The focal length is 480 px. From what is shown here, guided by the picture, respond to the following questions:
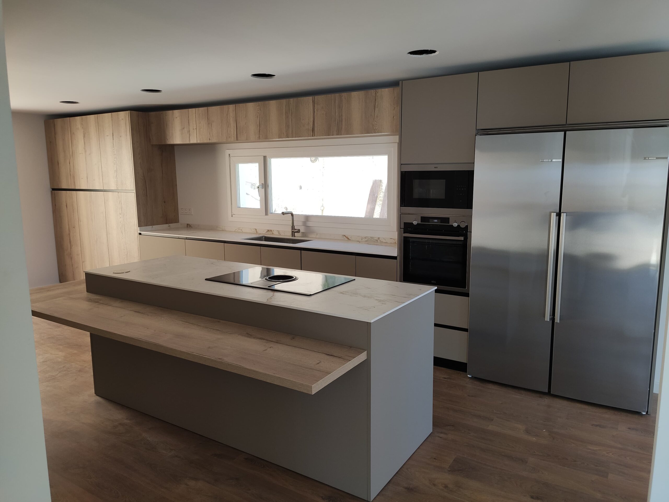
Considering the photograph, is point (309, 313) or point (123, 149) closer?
point (309, 313)

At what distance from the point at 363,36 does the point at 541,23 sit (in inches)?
37.7

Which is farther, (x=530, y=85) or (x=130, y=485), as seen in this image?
(x=530, y=85)

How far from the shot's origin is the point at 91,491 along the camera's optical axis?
7.66 ft

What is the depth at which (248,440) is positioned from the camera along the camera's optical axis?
2.61 meters

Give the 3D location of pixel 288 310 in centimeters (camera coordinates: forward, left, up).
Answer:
(232, 22, -29)

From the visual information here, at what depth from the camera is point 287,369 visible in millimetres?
1874

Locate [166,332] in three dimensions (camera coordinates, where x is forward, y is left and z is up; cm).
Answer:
(234, 82, -40)

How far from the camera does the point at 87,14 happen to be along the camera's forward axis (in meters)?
2.42

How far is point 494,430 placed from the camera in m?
2.87

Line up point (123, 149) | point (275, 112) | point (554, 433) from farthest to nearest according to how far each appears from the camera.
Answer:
1. point (123, 149)
2. point (275, 112)
3. point (554, 433)

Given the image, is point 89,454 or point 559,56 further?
point 559,56

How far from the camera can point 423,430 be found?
8.96 ft

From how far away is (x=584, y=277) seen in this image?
312cm

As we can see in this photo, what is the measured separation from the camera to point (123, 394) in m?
3.21

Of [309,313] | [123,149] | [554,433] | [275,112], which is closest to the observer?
[309,313]

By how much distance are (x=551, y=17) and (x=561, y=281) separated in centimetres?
162

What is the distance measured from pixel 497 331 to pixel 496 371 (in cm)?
30

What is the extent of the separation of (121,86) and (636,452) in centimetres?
468

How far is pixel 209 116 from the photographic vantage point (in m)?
5.12

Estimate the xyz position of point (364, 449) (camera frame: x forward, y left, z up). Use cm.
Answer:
(220, -14, -91)

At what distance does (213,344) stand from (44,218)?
18.6ft

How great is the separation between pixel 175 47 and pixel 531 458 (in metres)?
3.18
